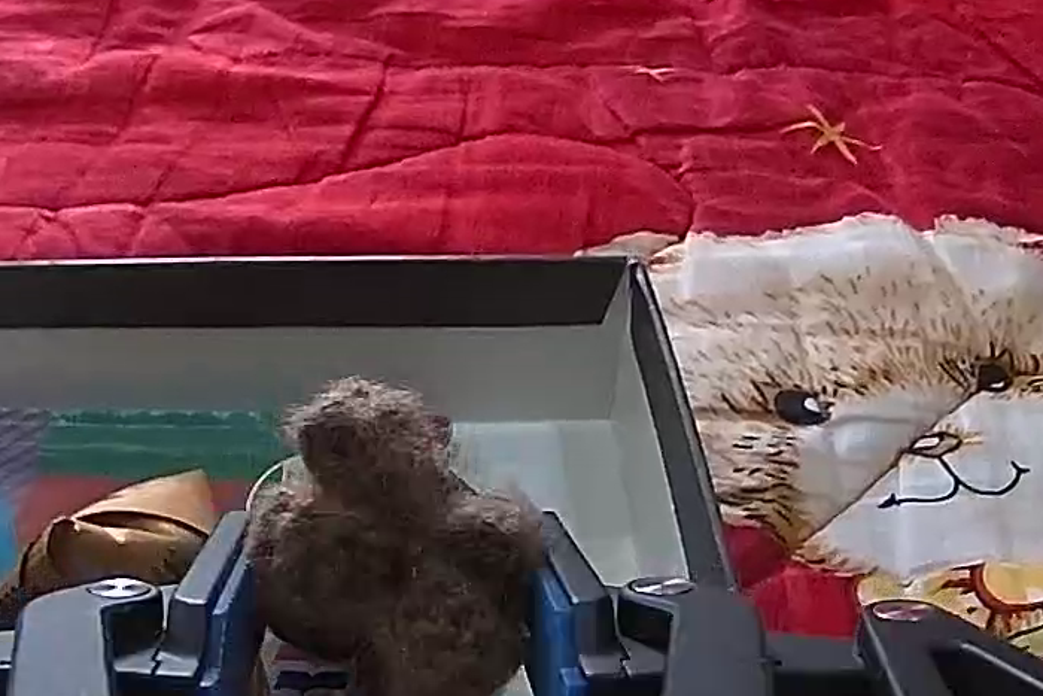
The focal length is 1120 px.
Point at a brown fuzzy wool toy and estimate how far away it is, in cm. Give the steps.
Pixel: (395, 571)
Endpoints: (319, 656), (453, 474)
Size in pixels = sqrt((453 - 319)^2 + (656 - 474)^2) = 226 px
Real size: about 2.7 cm
Depth = focal length * real size / size in pixels = 1120 * 2.7 / 226 = 13.4 cm
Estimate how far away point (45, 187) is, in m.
0.327
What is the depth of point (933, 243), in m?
0.276
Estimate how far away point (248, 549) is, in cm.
12.1
